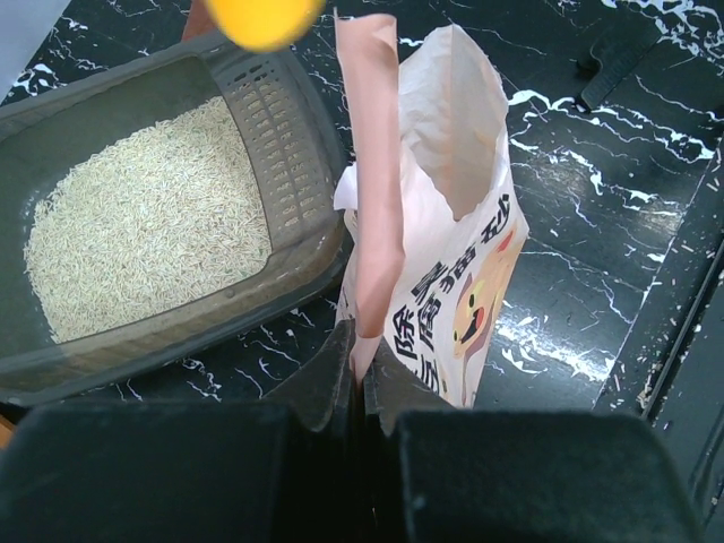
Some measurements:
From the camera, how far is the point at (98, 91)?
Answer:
0.38 m
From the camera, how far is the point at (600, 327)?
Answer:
0.37 m
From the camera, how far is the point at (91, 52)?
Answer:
0.51 m
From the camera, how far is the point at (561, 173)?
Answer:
0.40 m
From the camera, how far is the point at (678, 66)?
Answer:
0.40 m
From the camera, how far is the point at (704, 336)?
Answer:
0.36 m
